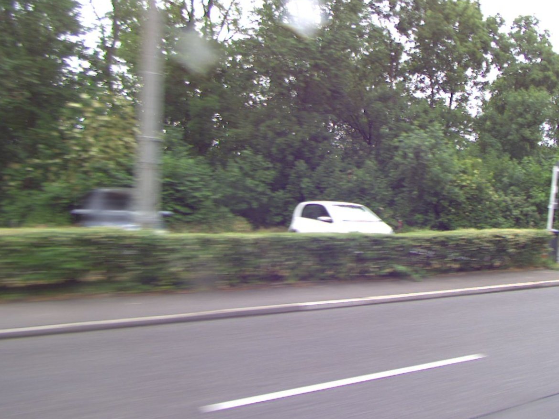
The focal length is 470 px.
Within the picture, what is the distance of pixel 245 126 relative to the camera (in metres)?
23.6

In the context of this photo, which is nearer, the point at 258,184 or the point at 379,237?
the point at 379,237

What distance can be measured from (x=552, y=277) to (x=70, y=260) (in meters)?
10.1

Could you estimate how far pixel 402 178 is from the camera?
2264cm

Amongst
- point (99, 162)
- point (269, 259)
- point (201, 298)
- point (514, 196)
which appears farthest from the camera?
point (514, 196)

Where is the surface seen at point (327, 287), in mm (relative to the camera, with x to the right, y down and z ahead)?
(888, 1396, 8665)

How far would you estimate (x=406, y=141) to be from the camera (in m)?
21.0

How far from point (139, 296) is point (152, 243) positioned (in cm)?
82

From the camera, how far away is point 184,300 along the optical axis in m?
7.68

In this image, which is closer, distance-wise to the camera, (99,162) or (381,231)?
(381,231)

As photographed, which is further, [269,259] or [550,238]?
[550,238]

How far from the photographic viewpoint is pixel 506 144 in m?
28.3

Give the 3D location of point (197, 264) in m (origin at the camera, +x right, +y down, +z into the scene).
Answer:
(-1.38, 0.90, 8.30)

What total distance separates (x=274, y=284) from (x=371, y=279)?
6.66 ft

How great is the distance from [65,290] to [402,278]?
6.17m

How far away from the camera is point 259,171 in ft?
74.5

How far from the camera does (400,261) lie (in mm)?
10214

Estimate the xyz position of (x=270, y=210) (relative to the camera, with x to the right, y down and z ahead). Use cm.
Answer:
(-40, 5, 2320)

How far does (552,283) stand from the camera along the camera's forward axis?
10175mm

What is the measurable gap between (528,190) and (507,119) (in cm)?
618

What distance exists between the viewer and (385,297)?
825 centimetres

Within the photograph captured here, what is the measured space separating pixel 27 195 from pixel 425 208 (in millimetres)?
17844

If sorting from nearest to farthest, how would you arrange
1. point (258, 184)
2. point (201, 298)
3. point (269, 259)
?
point (201, 298)
point (269, 259)
point (258, 184)
